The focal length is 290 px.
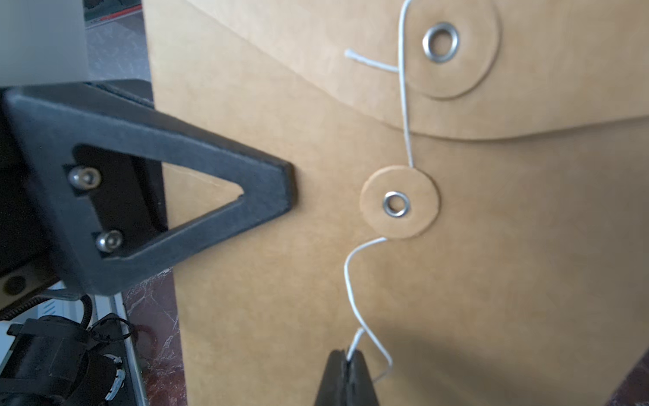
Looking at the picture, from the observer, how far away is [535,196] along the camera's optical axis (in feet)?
0.252

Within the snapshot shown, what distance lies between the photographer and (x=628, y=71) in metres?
0.060

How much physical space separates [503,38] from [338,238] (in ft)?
0.228

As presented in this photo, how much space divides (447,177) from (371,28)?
0.141ft

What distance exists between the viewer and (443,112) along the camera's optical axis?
7.3 cm

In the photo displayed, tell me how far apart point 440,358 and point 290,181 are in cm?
8.2

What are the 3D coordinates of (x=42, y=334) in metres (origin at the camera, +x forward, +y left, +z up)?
(0.356, 0.320, -0.139)

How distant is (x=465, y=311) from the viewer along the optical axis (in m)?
0.096

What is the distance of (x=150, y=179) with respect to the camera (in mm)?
117

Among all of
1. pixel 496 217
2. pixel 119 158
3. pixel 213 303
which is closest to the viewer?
pixel 496 217

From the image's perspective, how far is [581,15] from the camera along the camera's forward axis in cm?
5.9

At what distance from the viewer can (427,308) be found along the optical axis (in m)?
0.100

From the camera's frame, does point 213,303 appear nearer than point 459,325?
No

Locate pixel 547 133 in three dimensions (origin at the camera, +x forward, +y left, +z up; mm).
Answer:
(70, -57, 17)

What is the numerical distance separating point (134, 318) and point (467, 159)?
57.5cm

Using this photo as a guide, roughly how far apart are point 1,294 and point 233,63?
0.099 m

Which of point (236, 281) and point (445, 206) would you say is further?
point (236, 281)

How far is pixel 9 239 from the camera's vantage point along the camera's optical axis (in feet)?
0.313

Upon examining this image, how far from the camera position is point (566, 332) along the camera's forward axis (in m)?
0.088

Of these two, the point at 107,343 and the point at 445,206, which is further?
the point at 107,343

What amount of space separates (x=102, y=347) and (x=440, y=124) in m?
0.573

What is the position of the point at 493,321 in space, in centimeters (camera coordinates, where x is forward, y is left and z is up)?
(9.4, -5.6, -3.7)

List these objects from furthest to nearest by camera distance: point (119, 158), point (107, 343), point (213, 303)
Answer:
point (107, 343) → point (213, 303) → point (119, 158)
